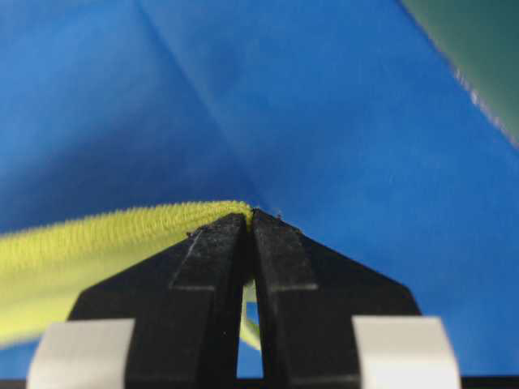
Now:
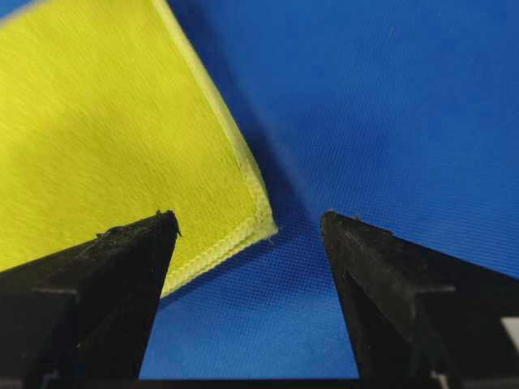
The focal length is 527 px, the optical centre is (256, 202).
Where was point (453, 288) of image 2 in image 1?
on the gripper
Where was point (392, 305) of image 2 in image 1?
on the gripper
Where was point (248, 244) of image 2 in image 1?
hidden
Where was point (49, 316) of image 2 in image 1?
on the gripper
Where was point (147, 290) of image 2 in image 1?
on the gripper
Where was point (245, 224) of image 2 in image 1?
hidden
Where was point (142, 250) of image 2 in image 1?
on the gripper
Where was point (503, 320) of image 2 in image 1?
on the gripper
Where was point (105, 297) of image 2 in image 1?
on the gripper
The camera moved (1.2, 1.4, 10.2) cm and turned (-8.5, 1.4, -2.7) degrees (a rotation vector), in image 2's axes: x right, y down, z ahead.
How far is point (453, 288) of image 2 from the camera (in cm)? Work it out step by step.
In image 1: it moves with the camera, so can't triangulate
Depth by eye ≈ 8.8 cm
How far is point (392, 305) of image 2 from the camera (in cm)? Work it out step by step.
In image 1: it moves with the camera, so can't triangulate
Depth by eye ≈ 9.6 cm
